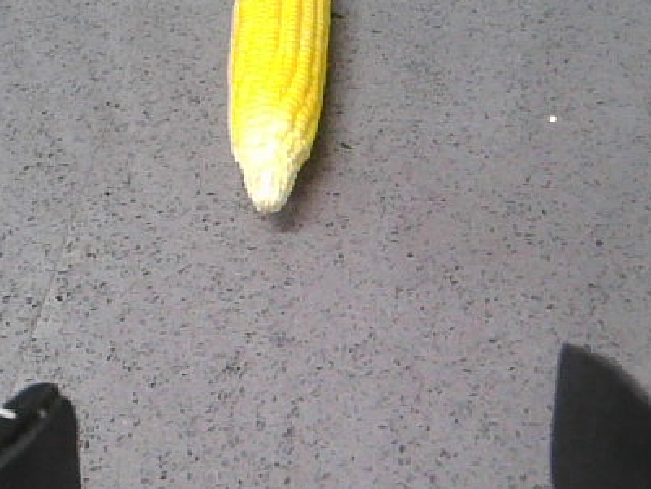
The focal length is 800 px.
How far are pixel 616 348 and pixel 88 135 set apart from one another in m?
0.264

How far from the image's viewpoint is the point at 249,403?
306 millimetres

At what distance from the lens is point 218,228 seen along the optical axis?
36.1 cm

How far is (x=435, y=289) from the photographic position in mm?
339

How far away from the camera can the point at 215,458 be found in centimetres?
29.2

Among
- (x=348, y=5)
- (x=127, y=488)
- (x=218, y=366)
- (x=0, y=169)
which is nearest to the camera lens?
(x=127, y=488)

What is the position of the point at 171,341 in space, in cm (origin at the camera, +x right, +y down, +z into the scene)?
(-6.2, 3.9, 32.3)

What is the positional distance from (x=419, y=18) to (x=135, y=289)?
0.235m

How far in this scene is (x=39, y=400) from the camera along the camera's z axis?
10.5 cm

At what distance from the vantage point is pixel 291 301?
1.101ft

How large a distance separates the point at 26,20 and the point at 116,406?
0.264 metres

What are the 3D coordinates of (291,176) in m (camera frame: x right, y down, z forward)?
(-0.015, -0.030, 0.347)

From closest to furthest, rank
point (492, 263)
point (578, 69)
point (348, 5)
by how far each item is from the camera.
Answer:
1. point (492, 263)
2. point (578, 69)
3. point (348, 5)

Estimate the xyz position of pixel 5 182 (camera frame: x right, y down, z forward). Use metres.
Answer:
(-0.152, -0.029, 0.378)

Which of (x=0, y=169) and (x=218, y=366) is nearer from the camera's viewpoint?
(x=218, y=366)

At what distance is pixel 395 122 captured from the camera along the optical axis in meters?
0.404

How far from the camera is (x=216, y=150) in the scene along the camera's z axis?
39.2cm

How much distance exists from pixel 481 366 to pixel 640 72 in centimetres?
20.7

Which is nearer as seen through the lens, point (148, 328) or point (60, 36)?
point (148, 328)

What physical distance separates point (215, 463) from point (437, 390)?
8.8 cm

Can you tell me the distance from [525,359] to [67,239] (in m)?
0.203

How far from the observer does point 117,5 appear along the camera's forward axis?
46.9 centimetres

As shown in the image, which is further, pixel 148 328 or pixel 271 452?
pixel 148 328
